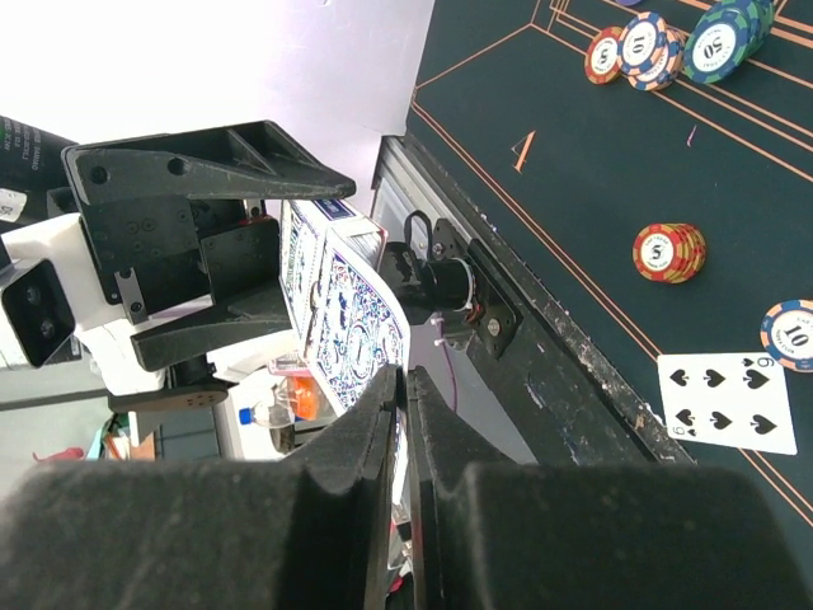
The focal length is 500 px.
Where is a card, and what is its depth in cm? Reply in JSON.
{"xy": [724, 399], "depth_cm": 33.7}
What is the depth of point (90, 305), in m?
0.255
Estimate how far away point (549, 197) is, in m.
0.474
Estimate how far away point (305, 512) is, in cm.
4.2
